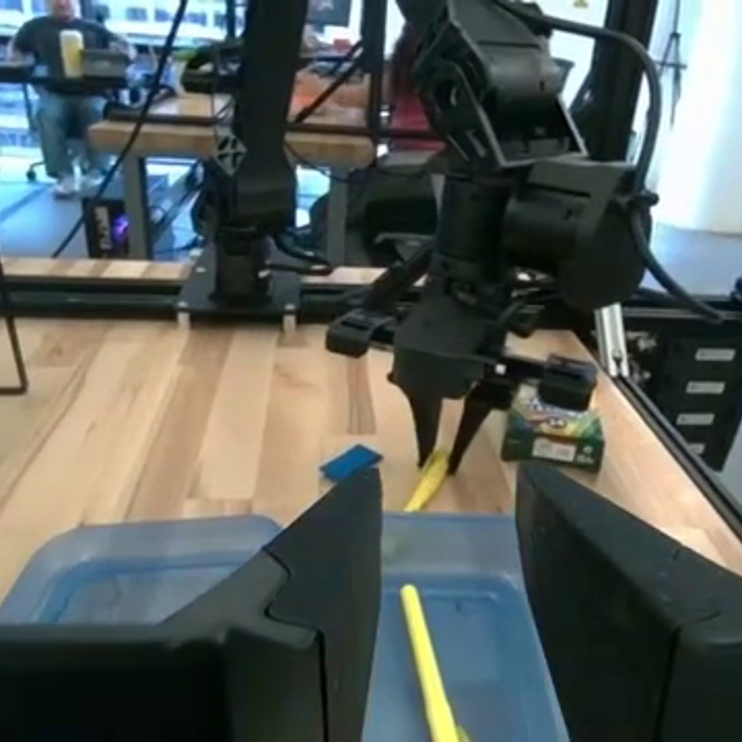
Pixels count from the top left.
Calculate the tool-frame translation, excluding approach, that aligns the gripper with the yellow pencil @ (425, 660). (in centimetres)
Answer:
0.9 to the right, then 18.7 down
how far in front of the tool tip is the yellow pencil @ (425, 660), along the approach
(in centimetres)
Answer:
16.4
